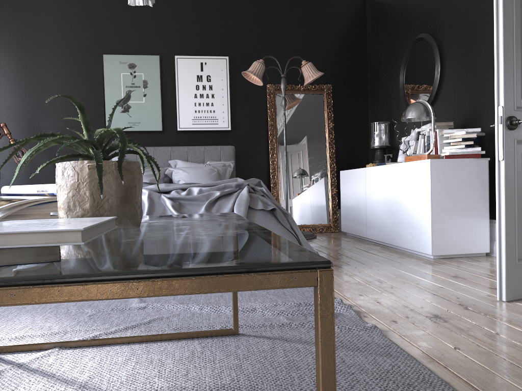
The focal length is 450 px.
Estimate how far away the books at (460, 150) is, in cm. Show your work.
Opposite edges: (442, 151), (481, 149)
True span ≈ 35.8 cm
Apparent span = √((481 - 442)² + (151 - 149)²) = 39 px
Depth = focal length · true span / apparent span = 450 · 35.8 / 39 = 413.1 cm
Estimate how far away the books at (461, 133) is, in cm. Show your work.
Opposite edges: (444, 136), (484, 132)
True span ≈ 36.6 cm
Apparent span = √((484 - 444)² + (136 - 132)²) = 40 px
Depth = focal length · true span / apparent span = 450 · 36.6 / 40 = 411.8 cm
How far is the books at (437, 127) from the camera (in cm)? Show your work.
Opposite edges: (415, 129), (453, 124)
True span ≈ 38.6 cm
Apparent span = √((453 - 415)² + (129 - 124)²) = 38 px
Depth = focal length · true span / apparent span = 450 · 38.6 / 38 = 457.1 cm
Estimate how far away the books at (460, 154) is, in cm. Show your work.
Opposite edges: (440, 154), (484, 153)
True span ≈ 39.7 cm
Apparent span = √((484 - 440)² + (154 - 153)²) = 44 px
Depth = focal length · true span / apparent span = 450 · 39.7 / 44 = 406.0 cm
